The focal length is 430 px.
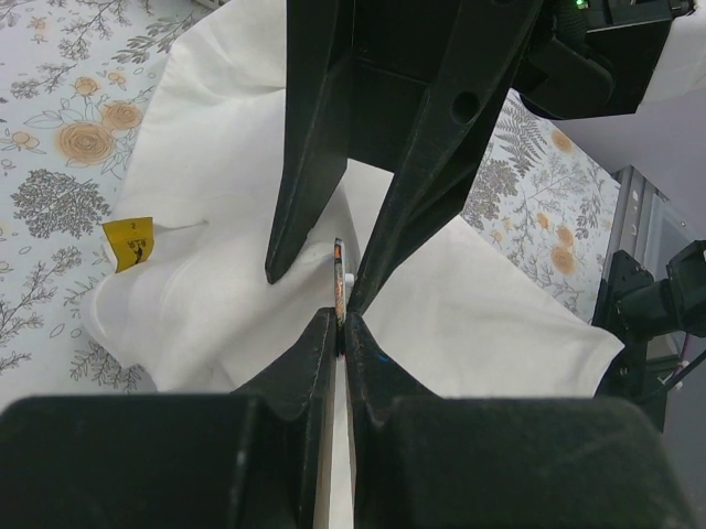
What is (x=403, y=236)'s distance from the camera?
171mm

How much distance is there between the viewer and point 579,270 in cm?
54.8

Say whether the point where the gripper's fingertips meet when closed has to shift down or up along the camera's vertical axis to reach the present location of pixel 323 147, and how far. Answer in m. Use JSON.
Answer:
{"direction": "up", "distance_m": 0.064}

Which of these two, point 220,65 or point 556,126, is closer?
point 220,65

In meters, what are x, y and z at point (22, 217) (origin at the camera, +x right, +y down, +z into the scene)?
(-0.230, -0.036, 0.306)

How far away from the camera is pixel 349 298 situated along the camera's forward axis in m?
0.158

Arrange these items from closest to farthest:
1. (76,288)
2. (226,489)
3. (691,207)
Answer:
(226,489) → (76,288) → (691,207)

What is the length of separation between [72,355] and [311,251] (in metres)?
0.209

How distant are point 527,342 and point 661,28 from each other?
0.333 m

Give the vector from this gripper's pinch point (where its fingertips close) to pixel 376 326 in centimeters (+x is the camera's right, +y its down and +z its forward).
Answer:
(3.0, 3.4, 24.0)

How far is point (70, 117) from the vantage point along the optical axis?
34.8 centimetres

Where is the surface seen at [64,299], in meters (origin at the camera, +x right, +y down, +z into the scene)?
(-0.194, 0.021, 0.297)

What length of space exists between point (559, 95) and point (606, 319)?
0.410 m

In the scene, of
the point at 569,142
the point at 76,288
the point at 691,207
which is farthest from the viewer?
the point at 691,207

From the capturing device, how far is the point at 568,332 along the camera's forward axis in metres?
0.491

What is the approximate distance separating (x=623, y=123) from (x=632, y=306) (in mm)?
316

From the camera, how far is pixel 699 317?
447 millimetres

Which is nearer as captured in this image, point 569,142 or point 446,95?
point 446,95

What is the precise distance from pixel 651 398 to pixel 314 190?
53.9cm

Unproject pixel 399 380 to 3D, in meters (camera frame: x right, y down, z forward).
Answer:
(0.011, 0.022, 0.087)

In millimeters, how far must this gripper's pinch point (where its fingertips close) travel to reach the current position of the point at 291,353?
48

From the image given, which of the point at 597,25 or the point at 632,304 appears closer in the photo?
the point at 597,25

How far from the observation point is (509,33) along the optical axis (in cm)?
12.2

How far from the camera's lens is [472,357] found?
42.3 centimetres

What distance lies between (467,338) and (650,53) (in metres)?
0.286

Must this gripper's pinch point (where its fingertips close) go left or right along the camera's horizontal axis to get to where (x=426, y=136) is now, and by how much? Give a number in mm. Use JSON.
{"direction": "right", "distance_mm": 28}

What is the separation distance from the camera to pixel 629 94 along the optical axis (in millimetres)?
216
